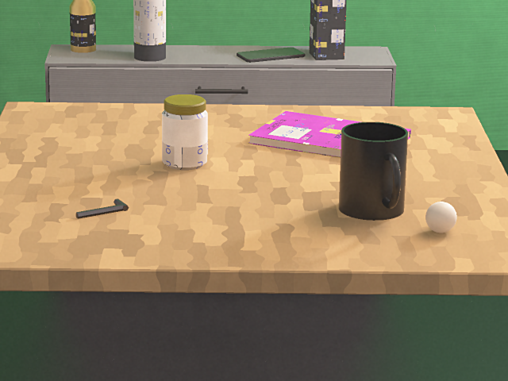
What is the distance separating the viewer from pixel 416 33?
458.8cm

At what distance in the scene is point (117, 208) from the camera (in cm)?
203.4

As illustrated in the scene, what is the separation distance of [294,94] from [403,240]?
1735mm

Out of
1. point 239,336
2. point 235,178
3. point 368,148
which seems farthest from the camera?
point 239,336

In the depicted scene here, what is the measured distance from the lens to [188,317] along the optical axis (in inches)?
138.63

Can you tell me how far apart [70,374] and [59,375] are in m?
0.02

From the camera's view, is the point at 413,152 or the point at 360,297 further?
the point at 360,297

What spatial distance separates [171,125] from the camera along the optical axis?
7.145ft

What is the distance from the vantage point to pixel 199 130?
7.164 ft

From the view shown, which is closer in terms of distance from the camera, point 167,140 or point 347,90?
point 167,140

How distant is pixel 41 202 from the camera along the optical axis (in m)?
2.07

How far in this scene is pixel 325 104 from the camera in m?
3.68

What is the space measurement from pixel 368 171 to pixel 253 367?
53.42 inches

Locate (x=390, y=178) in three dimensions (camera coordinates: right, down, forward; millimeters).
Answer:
(177, -15, 2009)

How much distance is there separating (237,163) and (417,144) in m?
0.29

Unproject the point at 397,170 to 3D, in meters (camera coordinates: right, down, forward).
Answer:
(0.182, -0.026, 1.970)

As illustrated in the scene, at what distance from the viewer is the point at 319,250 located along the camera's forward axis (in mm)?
1921
